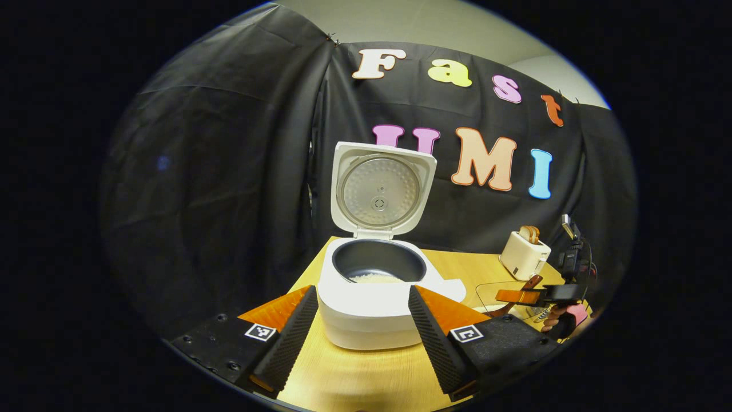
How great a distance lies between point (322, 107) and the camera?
28.69 inches

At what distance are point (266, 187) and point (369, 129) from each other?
539mm

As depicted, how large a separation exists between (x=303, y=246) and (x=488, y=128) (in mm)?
1100

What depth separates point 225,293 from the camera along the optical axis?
1.424 ft

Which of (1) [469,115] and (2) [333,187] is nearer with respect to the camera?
(2) [333,187]

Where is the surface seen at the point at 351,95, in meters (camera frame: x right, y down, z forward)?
(-0.072, -0.640, 0.743)

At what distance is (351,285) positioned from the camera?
228mm

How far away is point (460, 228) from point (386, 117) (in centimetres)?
67.7

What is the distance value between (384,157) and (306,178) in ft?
1.742

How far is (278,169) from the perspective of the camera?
652 millimetres

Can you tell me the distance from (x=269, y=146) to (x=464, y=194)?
2.738 ft

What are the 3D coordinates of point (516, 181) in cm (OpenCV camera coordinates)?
(70.0, -15.2, 63.6)

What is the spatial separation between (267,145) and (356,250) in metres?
0.529

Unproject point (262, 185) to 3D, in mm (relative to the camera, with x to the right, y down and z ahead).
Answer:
(-384, -101, 596)

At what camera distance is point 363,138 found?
2.597 ft

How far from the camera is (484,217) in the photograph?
0.718 metres

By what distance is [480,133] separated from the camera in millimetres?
648

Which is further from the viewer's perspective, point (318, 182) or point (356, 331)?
point (318, 182)

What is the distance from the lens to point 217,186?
0.403m

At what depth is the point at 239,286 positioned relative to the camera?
50.6cm

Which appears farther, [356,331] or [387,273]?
[387,273]

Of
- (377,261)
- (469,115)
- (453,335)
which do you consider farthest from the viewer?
(469,115)

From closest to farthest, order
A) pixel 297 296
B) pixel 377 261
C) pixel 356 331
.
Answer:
pixel 297 296 < pixel 356 331 < pixel 377 261
